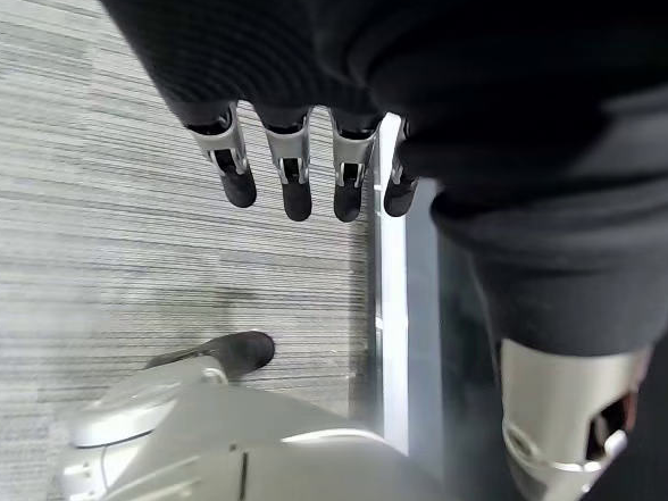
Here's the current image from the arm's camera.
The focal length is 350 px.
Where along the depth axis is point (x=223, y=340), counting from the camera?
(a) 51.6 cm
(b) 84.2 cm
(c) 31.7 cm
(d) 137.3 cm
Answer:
(a) 51.6 cm
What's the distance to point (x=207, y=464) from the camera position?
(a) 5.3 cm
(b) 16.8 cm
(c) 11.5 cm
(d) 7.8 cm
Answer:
(c) 11.5 cm
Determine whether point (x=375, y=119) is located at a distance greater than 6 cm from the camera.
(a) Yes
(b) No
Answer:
(a) Yes
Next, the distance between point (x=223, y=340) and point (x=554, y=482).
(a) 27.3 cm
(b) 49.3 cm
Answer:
(b) 49.3 cm
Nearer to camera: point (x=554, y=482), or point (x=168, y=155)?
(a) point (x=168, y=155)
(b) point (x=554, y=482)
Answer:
(b) point (x=554, y=482)
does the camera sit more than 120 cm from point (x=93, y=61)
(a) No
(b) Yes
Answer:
(a) No
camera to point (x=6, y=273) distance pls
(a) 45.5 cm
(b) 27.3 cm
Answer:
(a) 45.5 cm
